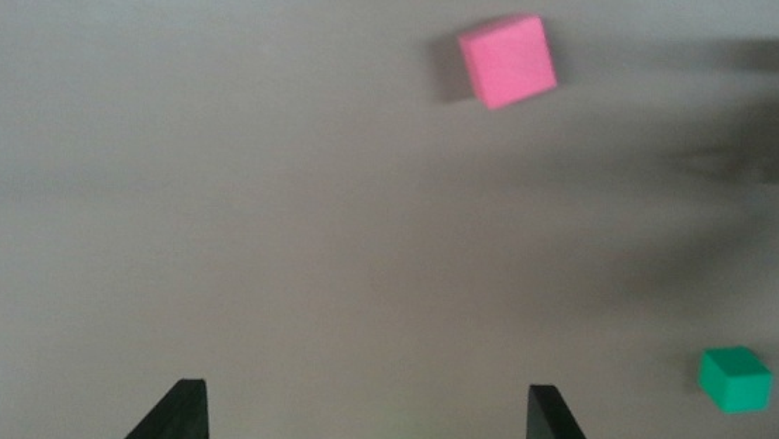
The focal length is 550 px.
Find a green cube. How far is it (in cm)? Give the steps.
Location: (736, 379)
Edges: (735, 346), (735, 412)
Apparent size = 412 − 346 = 66 px
True size ≈ 7.3 cm
Depth = focal length × true size ÷ apparent size = 550 × 7.3 ÷ 66 = 60.8 cm
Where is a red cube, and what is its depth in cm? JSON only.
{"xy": [509, 61], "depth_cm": 44.8}
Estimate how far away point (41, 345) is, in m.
0.60
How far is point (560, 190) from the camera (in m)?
0.55
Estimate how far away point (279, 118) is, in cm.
51.7
